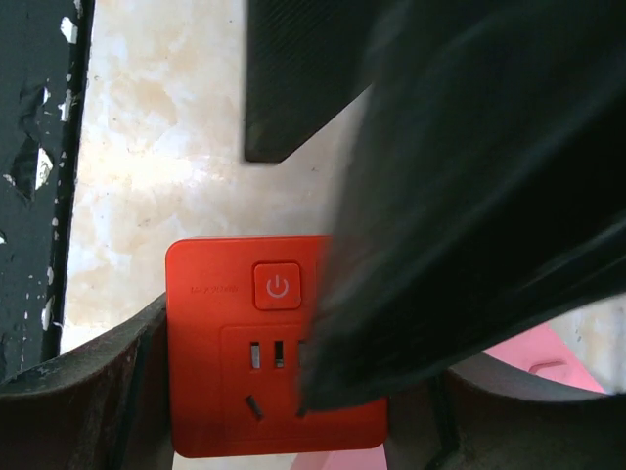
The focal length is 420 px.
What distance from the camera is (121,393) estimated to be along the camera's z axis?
0.083 m

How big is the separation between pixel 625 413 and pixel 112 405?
7.9cm

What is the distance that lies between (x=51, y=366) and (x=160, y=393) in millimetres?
34

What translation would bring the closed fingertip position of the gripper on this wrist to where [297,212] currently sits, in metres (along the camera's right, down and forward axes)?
(0.003, -0.032, 0.059)

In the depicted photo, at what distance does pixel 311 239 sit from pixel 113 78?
0.442ft

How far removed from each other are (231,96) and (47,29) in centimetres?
8.2

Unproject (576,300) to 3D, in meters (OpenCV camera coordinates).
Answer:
(0.034, 0.008, 0.055)

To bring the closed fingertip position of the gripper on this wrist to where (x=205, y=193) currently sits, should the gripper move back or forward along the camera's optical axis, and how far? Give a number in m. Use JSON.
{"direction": "forward", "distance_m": 0.049}

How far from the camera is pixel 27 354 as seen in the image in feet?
0.601

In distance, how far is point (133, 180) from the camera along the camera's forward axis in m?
0.190

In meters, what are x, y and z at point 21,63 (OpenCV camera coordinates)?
(-0.125, -0.074, 0.174)

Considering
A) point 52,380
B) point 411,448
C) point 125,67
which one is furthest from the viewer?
point 125,67

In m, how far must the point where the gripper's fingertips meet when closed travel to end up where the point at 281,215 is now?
0.065

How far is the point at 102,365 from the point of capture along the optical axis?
0.259 feet

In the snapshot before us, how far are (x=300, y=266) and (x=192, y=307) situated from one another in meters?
0.030

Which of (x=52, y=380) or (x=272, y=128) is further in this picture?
(x=272, y=128)

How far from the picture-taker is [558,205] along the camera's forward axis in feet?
0.145

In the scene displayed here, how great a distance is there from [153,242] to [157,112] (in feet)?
0.196

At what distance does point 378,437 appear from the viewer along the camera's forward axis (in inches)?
4.58

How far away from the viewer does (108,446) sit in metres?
0.076

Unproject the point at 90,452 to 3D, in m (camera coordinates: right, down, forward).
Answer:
(-0.038, 0.037, 0.069)

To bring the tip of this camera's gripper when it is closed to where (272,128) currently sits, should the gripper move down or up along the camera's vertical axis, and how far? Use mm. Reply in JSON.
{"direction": "up", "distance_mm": 52}

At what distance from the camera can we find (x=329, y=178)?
0.210 metres

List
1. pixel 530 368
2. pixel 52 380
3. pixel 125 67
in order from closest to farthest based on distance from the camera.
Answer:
pixel 52 380, pixel 530 368, pixel 125 67

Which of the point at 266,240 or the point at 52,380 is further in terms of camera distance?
the point at 266,240

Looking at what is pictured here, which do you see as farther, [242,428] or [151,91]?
[151,91]

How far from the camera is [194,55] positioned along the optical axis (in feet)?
0.629
